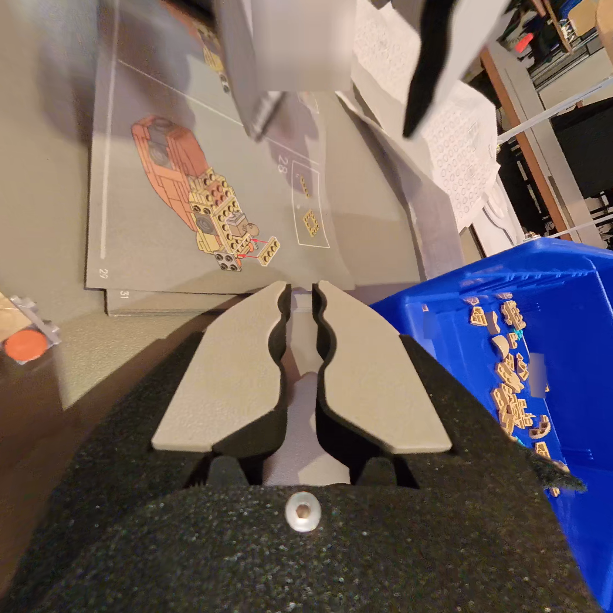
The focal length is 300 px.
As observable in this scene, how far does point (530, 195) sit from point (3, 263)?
6.106 feet

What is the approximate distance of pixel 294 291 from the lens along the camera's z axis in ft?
0.539

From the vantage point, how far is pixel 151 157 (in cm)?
13.7

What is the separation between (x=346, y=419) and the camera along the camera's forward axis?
0.227 feet

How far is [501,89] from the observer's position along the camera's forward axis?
4.127ft

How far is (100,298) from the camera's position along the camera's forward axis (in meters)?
0.112

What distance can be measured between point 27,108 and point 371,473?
0.562 ft

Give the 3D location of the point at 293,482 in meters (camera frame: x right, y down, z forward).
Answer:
(-0.006, 0.082, 0.137)

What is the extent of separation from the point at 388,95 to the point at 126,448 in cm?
28.5

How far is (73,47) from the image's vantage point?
0.130 m

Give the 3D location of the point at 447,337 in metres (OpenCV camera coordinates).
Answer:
(0.115, 0.026, 0.245)

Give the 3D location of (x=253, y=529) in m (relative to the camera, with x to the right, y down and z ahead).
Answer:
(-0.008, 0.036, 0.047)

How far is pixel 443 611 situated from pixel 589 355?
1.214ft

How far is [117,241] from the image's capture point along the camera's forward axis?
0.392ft

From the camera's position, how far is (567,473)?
0.344ft

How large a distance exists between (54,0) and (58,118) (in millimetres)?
61

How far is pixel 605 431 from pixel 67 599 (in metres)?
0.420

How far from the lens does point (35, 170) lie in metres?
0.110
